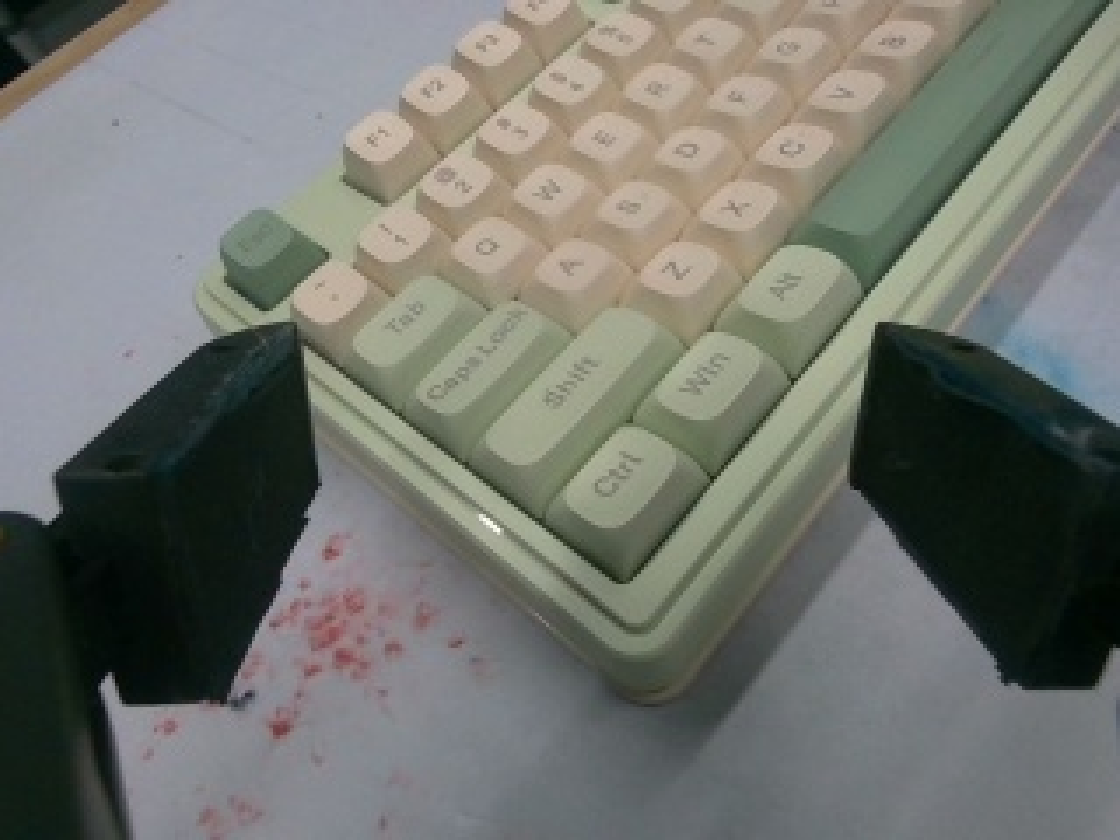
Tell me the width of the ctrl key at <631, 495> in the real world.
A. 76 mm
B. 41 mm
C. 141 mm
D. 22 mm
D. 22 mm
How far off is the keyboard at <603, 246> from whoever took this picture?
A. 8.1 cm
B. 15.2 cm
B. 15.2 cm
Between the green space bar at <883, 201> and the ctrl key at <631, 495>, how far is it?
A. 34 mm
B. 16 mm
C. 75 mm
C. 75 mm
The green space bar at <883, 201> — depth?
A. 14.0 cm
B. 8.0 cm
A. 14.0 cm
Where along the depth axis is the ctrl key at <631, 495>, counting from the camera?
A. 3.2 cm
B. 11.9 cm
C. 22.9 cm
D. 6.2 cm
B. 11.9 cm
